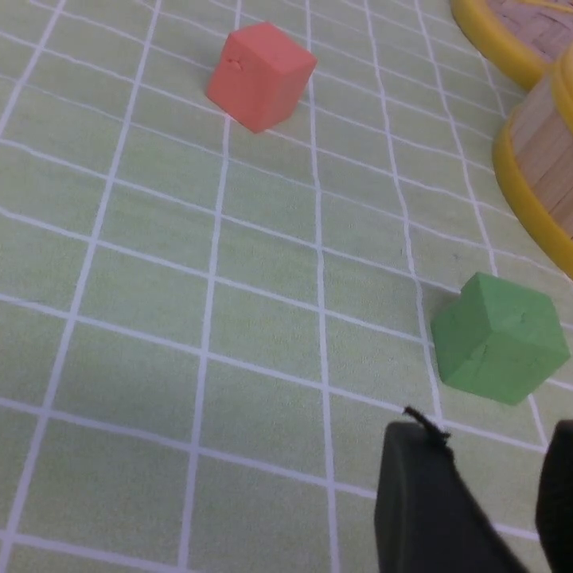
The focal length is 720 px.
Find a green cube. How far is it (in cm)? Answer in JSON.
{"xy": [496, 331], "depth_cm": 27.0}
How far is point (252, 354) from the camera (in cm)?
26.5
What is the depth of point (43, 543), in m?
0.19
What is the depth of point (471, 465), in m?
0.27
